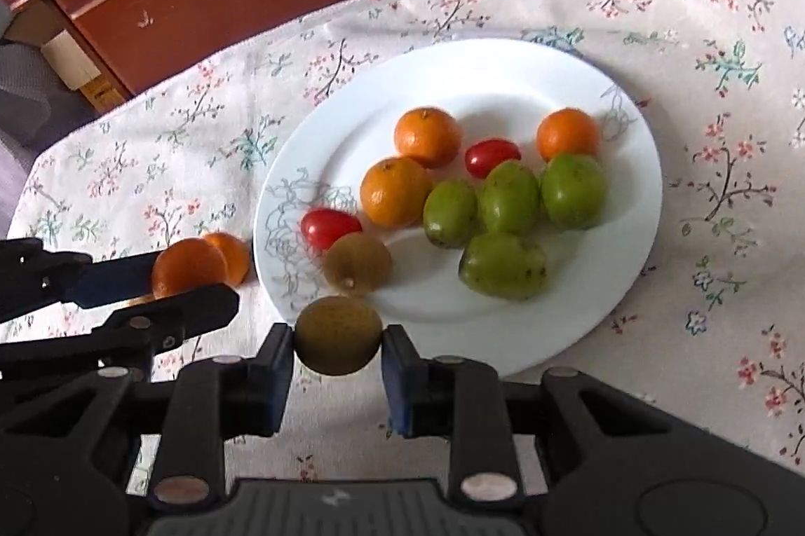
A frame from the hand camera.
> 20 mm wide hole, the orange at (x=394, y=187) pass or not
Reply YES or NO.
NO.
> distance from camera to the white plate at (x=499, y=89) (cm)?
About 27.6 cm from the camera.
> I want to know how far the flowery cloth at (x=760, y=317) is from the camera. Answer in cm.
Roughly 15.6 cm.
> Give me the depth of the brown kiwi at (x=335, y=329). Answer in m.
Roughly 0.135 m from the viewpoint.
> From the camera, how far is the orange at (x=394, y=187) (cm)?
23.8 cm or so.
